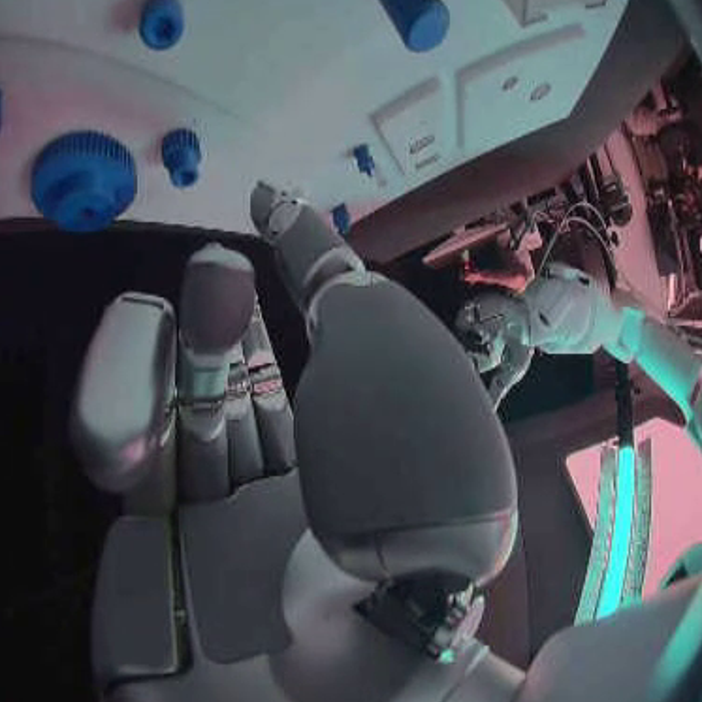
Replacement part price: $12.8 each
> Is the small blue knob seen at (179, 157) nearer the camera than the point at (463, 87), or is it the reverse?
The small blue knob seen at (179, 157)
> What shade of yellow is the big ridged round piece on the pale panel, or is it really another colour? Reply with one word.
Blue
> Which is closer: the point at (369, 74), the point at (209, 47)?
The point at (209, 47)
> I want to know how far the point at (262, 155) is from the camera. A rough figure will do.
15 cm
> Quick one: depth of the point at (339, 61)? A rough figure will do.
9 cm
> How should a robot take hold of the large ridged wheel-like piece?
Grip it gently around its ridged rim, keeping the fingers clear of the smaller pieces nearby.
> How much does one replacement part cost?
$12.8
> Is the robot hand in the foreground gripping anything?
No, it looks empty
